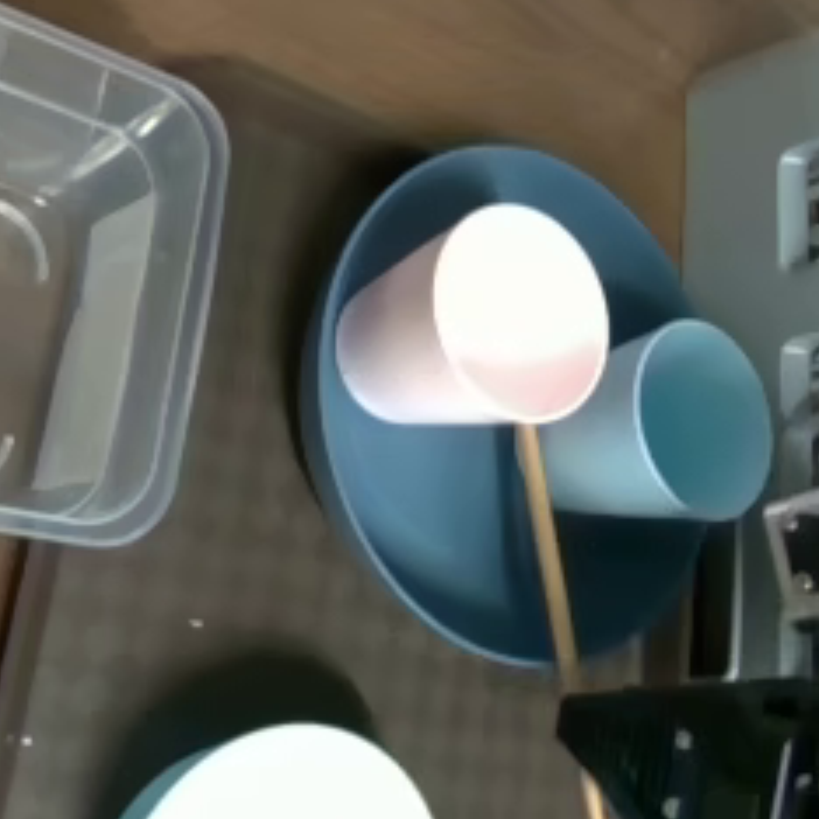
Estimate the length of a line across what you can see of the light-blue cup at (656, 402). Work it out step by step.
Actual span: about 7.0 cm
Endpoints: (656, 330), (656, 516)
Span in the image = 516 - 330 = 186 px
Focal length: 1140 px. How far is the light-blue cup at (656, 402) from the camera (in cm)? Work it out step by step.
Distance from the camera = focal length * actual span / span in the image = 1140 * 7.0 / 186 = 42.9 cm
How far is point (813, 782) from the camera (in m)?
0.319
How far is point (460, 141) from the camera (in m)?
0.510
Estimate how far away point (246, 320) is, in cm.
43.0
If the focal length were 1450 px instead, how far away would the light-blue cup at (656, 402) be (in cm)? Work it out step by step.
Distance from the camera = focal length * actual span / span in the image = 1450 * 7.0 / 186 = 54.6 cm
